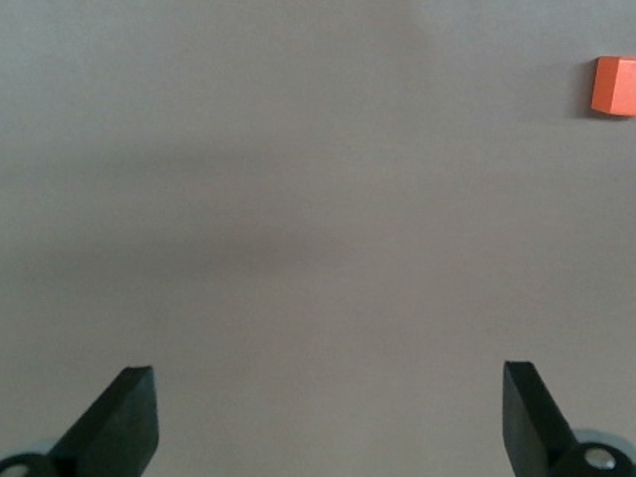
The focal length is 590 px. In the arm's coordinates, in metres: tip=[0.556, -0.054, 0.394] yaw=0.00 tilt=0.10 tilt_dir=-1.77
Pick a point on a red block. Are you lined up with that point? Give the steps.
Red block: at (632, 85)
Going straight down, the gripper lands at: (367, 139)
Offset right in the picture: about 0.228 m
Offset up in the picture: about 0.049 m
Picture right, in the arm's axes = (cos(yaw), sin(yaw)) = (cos(0.00), sin(0.00)) = (1.000, 0.000)
Picture up, in the arm's axes = (-sin(yaw), cos(yaw)) = (0.000, 1.000)
Move = offset right * picture right + offset up * picture up = 0.228 * (1.000, 0.000) + 0.049 * (0.000, 1.000) = (0.228, 0.049) m
Target = tip + move = (0.556, -0.054) + (0.228, 0.049) = (0.784, -0.005) m
Length of the move = sqrt(0.228^2 + 0.049^2) = 0.233 m
Lined up (within 0.02 m)? 0.233 >= 0.02, so no
